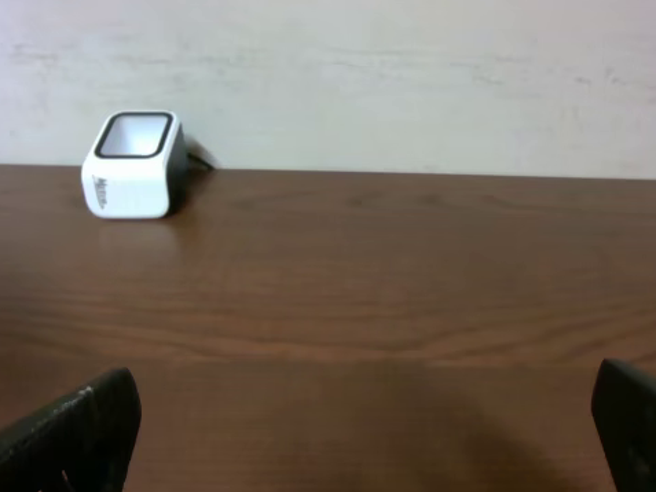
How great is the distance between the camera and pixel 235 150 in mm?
612

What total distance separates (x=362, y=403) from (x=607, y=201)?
1.425 ft

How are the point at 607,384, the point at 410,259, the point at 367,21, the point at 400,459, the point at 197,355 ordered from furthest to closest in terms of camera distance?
the point at 367,21
the point at 410,259
the point at 197,355
the point at 400,459
the point at 607,384

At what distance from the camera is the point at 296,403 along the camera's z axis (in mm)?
294

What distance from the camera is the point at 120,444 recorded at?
0.289 feet

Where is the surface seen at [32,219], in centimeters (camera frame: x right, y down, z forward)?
(-32.7, -3.0, 51.4)

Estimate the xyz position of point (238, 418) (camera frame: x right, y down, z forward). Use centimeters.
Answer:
(-5.6, 10.9, 28.5)

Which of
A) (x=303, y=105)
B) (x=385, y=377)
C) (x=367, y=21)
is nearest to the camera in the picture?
(x=385, y=377)

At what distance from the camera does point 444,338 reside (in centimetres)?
33.8

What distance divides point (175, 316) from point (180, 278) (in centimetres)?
5.3

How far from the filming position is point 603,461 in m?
0.249

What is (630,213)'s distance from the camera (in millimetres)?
503

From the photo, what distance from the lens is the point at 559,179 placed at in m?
0.586

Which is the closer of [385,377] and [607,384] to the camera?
[607,384]

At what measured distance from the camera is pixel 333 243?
459mm

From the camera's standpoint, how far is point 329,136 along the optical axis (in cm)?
59.0

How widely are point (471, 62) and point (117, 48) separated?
429 mm

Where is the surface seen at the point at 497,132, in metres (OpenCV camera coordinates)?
(0.221, -0.148, 0.568)

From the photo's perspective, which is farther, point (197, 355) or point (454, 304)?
point (454, 304)

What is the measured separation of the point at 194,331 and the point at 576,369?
286 mm

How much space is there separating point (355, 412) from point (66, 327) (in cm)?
24.0

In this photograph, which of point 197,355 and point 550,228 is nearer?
point 197,355

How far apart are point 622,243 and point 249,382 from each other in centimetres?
40.0
